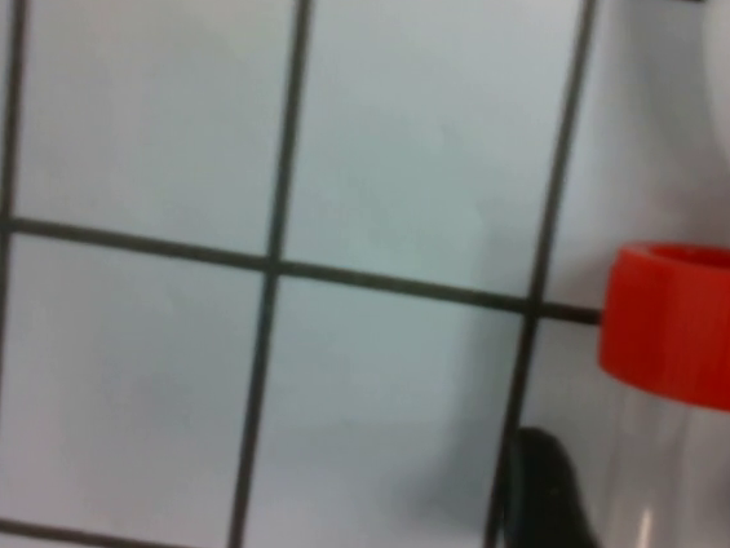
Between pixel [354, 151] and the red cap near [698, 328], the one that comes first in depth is the red cap near [698, 328].
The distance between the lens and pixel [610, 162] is 0.111m.
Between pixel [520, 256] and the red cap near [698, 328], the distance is 0.029m.
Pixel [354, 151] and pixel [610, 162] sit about 0.036m from each other.
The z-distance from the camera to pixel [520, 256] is 0.113m.
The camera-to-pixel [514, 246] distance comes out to 0.113m.
